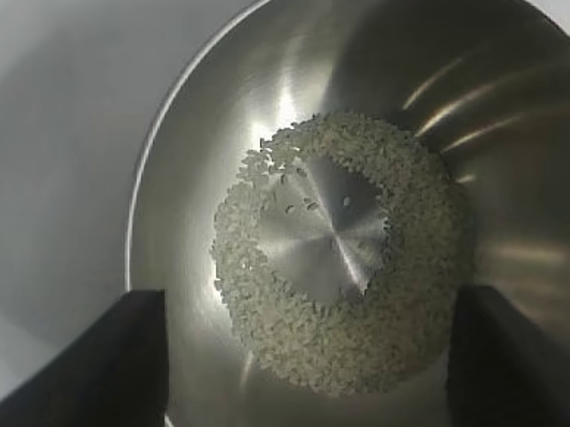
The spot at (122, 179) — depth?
13.4in
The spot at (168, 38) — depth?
13.7in
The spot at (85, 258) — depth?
13.3in
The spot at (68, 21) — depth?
13.2in
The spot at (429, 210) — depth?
14.1in
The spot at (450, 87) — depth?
12.8in
